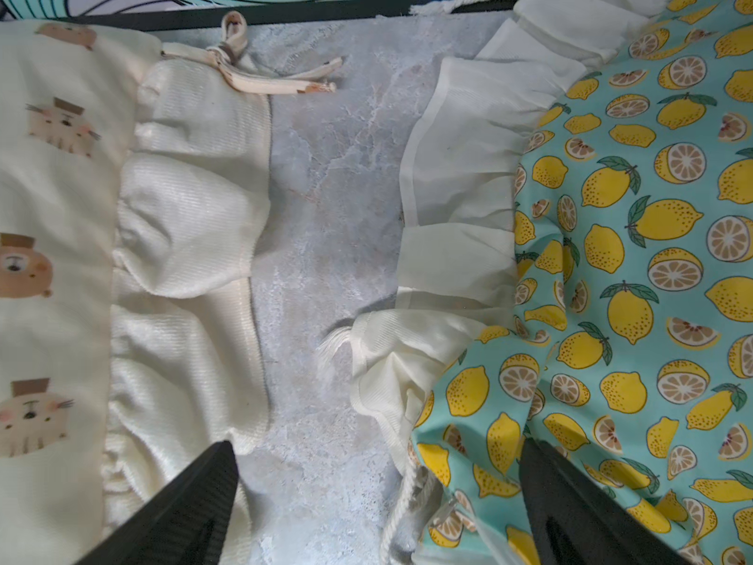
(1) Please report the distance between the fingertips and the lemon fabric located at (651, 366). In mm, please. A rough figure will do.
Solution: Something like 157 millimeters.
